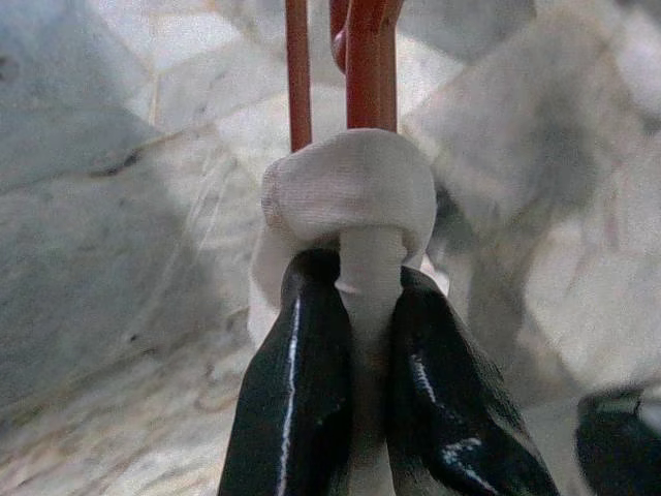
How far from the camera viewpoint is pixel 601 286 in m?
0.697

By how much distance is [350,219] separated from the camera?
0.073m

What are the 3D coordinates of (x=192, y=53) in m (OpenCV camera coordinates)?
(-0.241, -0.330, 0.705)

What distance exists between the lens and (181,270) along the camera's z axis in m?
0.627

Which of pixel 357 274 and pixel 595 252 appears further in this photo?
pixel 595 252

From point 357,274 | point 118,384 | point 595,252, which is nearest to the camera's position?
point 357,274

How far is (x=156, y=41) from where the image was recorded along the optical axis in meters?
0.703

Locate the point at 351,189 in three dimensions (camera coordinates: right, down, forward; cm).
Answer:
(0.3, -1.0, 7.3)

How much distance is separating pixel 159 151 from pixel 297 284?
66.8 centimetres

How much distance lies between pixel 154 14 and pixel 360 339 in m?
0.826

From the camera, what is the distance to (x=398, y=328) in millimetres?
69

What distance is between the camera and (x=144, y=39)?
0.701m

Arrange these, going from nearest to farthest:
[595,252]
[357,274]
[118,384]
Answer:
[357,274] → [118,384] → [595,252]

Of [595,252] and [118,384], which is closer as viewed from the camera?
[118,384]

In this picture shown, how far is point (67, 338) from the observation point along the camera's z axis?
0.588 meters

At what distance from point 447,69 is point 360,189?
77.8cm

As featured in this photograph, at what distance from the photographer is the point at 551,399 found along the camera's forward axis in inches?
25.88

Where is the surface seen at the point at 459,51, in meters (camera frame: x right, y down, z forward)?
(0.230, -0.364, 0.772)

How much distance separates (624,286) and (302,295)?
0.801 meters

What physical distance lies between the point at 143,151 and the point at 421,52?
51.3cm

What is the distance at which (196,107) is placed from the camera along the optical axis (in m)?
0.686

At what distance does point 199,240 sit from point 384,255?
0.606 m
